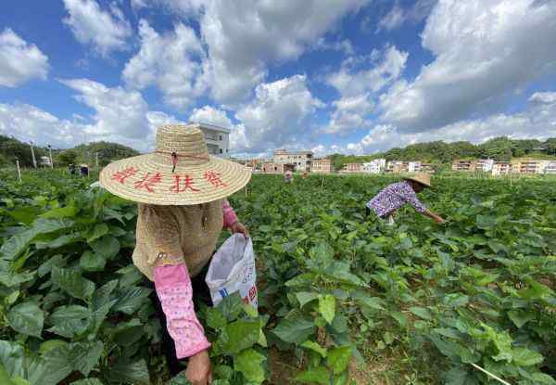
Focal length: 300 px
closer one? the pink arm sleeve seen at <180, 309> / the farm worker seen at <402, 198>
[A] the pink arm sleeve
[B] the farm worker
Answer:
A
Do you know how wide the farm worker seen at <402, 198> is?
[A] 23.1 cm
[B] 42.2 cm
[C] 77.0 cm
[D] 12.6 cm
Answer:
B
How big is the wide-brim straw hat seen at <175, 172> along its longest side?
[A] 52.8 cm
[B] 105.5 cm
Answer:
A
What's the z-distance of the wide-brim straw hat seen at <175, 172> from the camera?
[A] 102.8 cm
[B] 147.5 cm
Answer:
A
